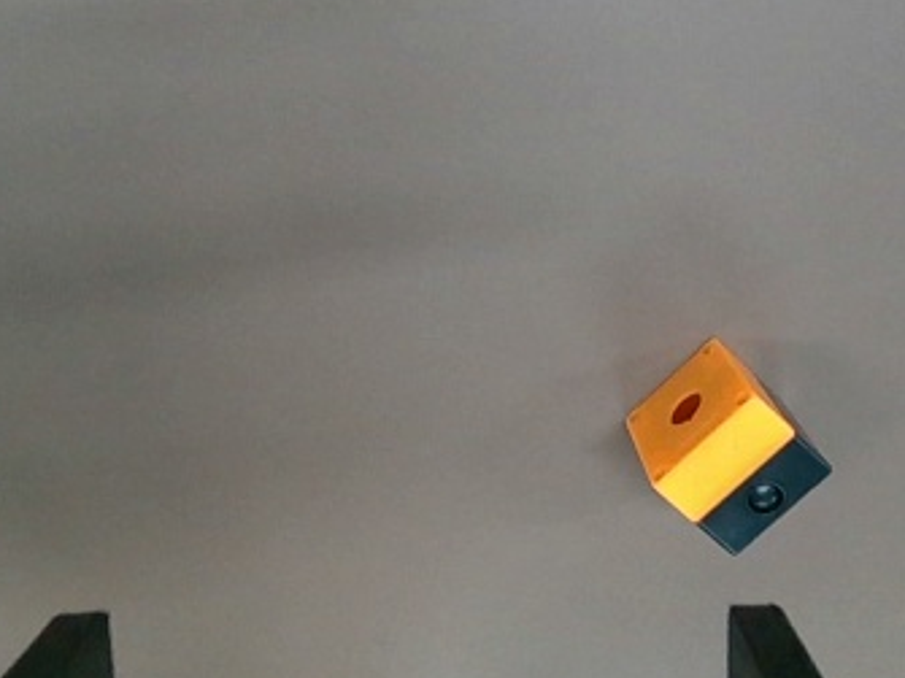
Query: Do we move right or left to line up with the orange cube?
[1] left
[2] right
Result: 2
Query: Tell me how much farther the gripper must advance to line up with the orange cube.
[1] 10.5 cm
[2] 19.4 cm
[3] 35.7 cm
Result: 3
